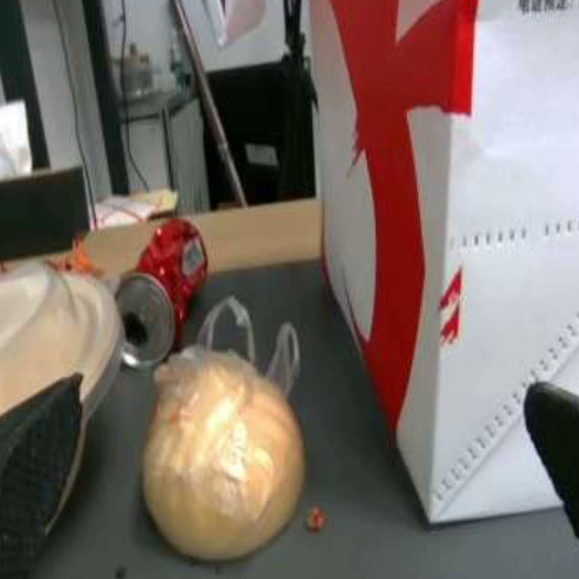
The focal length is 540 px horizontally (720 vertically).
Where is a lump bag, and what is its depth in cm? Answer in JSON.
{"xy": [225, 456], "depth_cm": 22.8}
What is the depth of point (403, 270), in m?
0.234
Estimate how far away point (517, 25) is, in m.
0.171
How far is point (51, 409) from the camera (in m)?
0.105
